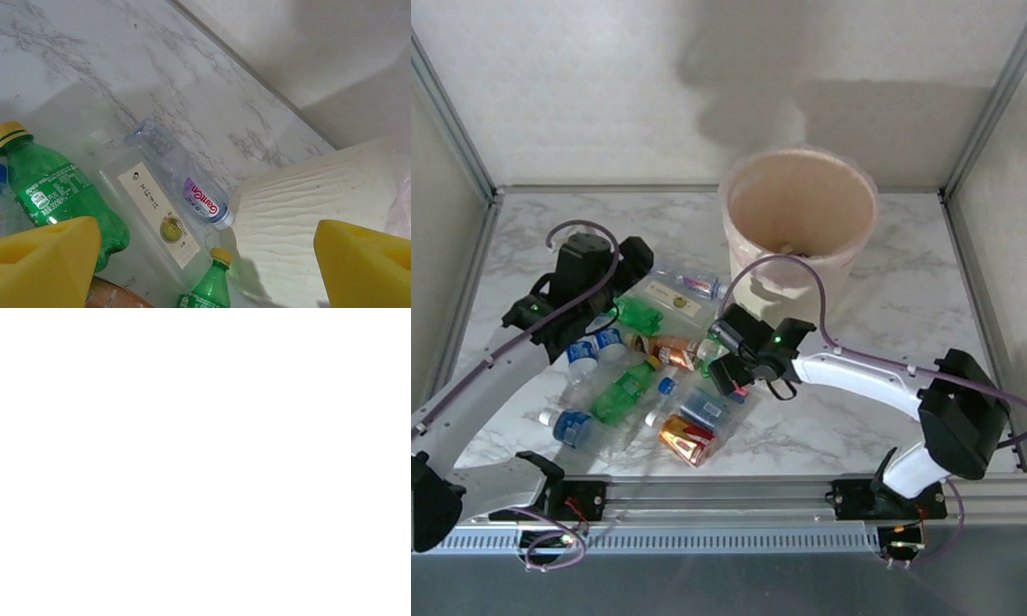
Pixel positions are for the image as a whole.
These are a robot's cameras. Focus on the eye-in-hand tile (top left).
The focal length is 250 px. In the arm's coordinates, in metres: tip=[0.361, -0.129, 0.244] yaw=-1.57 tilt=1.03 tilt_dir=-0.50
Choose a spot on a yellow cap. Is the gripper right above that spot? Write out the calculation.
Yellow cap: at (221, 256)
Going straight down, the gripper lands at: (72, 233)
Gap right in the picture ≈ 0.175 m
Gap up in the picture ≈ -0.023 m
Picture right, in the arm's axes = (cos(yaw), sin(yaw)) = (cos(-1.57), sin(-1.57)) = (0.001, -1.000)
Picture up, in the arm's axes = (-sin(yaw), cos(yaw)) = (1.000, 0.001)
Move = gap right * picture right + gap up * picture up = 0.175 * (0.001, -1.000) + (-0.023) * (1.000, 0.001) = (-0.023, -0.175) m
New position = tip + move = (0.361, -0.129) + (-0.023, -0.175) = (0.338, -0.304) m
Distance to move = sqrt((-0.023)^2 + (-0.175)^2) = 0.177 m
Lined up (within 0.02 m)? 0.177 >= 0.02, so no
